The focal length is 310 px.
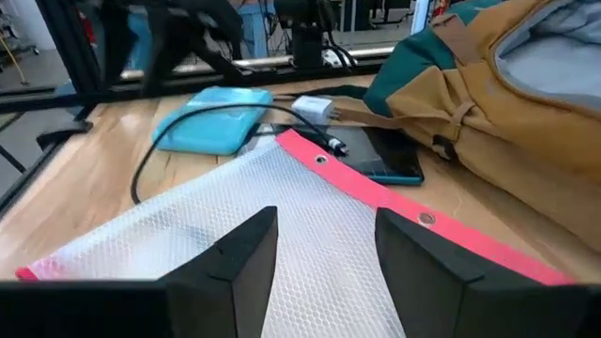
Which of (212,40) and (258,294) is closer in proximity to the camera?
(258,294)

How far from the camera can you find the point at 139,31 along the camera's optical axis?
1.060 feet

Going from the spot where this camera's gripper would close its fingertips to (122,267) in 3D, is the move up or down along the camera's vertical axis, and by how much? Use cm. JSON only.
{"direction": "down", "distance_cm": 4.8}

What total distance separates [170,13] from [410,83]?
10.19 inches

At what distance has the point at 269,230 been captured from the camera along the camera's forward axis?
85 mm

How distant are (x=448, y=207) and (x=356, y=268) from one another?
4.26 inches

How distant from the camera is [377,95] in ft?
1.18

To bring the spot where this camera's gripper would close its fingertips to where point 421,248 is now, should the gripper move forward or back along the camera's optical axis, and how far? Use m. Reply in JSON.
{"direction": "back", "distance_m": 0.035}

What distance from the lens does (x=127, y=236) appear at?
0.711 ft

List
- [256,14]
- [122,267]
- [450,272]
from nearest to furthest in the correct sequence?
[450,272] → [122,267] → [256,14]

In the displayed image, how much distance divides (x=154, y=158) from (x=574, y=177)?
0.38 metres

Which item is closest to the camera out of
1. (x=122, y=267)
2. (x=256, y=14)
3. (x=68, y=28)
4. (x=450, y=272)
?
(x=450, y=272)

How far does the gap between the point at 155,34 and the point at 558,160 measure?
0.35m

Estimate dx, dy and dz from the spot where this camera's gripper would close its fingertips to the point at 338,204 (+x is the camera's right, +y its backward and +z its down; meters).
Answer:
(0.022, -0.144, 0.012)

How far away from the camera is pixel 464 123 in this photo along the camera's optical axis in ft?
0.90

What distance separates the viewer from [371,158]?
1.030ft

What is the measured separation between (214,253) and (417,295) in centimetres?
5.1

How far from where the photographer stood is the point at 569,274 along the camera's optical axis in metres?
0.20

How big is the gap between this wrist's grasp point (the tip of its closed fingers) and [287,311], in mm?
102

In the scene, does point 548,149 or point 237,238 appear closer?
point 237,238

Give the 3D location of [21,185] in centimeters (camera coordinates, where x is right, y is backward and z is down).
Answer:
(-27.9, -30.4, 1.8)

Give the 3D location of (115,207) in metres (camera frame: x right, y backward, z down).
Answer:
(-0.165, -0.272, 0.036)

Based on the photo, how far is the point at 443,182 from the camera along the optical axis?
11.21 inches

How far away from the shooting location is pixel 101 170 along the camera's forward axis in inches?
12.70

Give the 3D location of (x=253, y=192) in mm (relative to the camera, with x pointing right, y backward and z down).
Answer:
(-39, -259, 22)

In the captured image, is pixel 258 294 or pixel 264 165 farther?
pixel 264 165

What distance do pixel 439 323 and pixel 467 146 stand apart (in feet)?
0.78
